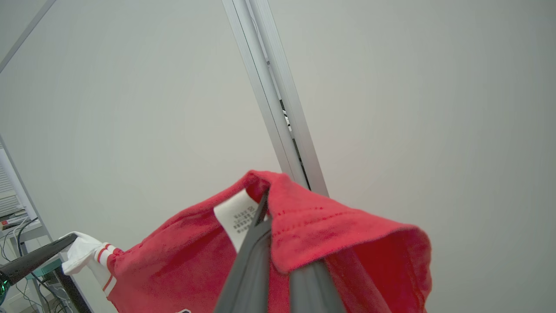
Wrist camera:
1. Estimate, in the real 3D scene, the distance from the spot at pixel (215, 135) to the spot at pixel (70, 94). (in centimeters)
41.2
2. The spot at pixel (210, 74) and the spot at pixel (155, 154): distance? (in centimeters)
23.4
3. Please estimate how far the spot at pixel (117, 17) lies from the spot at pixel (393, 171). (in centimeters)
60.5
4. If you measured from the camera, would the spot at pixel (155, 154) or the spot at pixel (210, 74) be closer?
spot at pixel (210, 74)
